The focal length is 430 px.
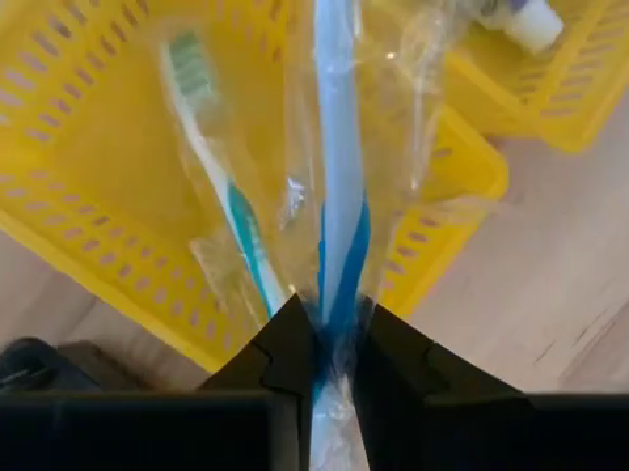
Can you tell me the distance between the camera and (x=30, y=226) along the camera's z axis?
118mm

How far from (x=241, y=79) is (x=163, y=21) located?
3.6 cm

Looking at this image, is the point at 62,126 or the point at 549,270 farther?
the point at 549,270

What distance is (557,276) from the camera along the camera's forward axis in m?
0.22

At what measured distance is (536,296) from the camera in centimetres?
21.8

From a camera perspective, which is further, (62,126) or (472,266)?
(472,266)

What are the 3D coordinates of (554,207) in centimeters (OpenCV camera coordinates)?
(11.9, -1.4, 21.6)

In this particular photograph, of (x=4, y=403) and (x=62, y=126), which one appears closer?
(x=4, y=403)

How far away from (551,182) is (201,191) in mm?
168

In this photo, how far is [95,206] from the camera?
0.519 feet

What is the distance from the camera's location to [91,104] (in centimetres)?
16.3

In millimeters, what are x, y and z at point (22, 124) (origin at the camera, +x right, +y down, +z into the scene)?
(-101, -38, 140)

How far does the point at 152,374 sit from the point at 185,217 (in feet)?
0.23

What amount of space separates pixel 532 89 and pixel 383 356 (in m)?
0.15

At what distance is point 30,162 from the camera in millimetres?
143

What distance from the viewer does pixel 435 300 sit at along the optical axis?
207 mm

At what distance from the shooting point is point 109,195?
0.550ft
